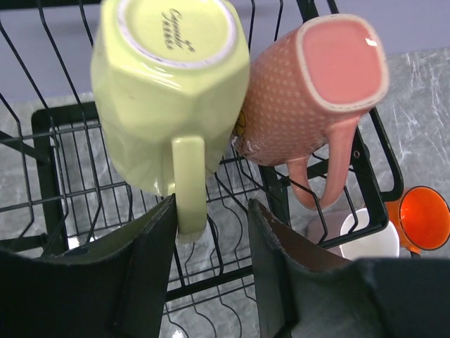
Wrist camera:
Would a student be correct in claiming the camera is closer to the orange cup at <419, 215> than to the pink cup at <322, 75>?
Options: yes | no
no
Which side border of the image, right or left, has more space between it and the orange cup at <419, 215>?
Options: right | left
left
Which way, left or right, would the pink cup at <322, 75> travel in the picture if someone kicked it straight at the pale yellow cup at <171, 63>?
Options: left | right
left
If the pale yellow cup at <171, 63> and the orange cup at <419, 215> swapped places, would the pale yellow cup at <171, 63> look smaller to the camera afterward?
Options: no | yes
yes
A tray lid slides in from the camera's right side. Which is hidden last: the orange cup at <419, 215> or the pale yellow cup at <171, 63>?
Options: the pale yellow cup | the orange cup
the pale yellow cup
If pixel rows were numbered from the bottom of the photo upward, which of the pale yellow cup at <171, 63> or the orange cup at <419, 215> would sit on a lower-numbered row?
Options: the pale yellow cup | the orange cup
the orange cup
